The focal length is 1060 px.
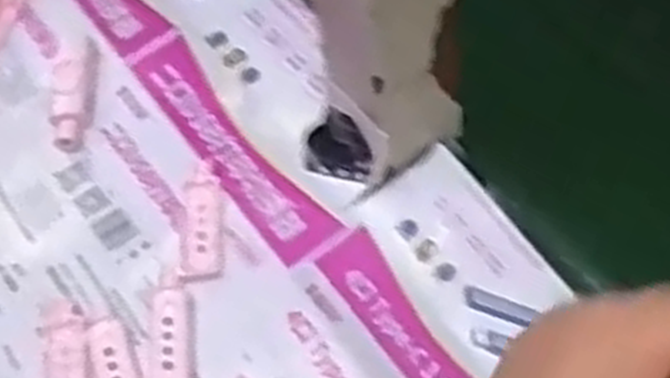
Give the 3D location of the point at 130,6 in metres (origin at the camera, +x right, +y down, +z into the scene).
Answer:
(-0.095, -0.086, 0.519)

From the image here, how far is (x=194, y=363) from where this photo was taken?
41.6 cm

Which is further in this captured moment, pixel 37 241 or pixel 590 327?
pixel 37 241

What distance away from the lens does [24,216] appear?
18.15 inches

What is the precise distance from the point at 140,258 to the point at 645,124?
265 millimetres

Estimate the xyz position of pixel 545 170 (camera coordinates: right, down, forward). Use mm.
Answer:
(110, -10, 548)

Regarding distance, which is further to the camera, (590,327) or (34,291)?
(34,291)

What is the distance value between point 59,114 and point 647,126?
28.8 centimetres

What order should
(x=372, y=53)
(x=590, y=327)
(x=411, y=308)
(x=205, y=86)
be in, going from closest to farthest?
(x=590, y=327) < (x=372, y=53) < (x=411, y=308) < (x=205, y=86)

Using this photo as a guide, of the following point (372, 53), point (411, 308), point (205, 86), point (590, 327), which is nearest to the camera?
point (590, 327)

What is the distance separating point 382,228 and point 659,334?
0.531ft

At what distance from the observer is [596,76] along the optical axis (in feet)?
1.78

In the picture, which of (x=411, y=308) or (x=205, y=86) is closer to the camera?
(x=411, y=308)

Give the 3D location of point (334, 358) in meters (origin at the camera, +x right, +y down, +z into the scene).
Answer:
(0.000, 0.065, 0.412)

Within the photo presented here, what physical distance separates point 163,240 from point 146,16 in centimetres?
12.2

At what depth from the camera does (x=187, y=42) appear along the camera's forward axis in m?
0.50

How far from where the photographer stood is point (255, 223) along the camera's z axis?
44.9 cm

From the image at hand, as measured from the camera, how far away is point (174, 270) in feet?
1.45

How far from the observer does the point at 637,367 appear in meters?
0.29

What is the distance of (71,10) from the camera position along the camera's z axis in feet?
1.71

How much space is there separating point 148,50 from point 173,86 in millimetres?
24

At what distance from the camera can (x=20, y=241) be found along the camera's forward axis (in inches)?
17.97

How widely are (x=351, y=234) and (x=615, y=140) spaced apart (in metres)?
0.18
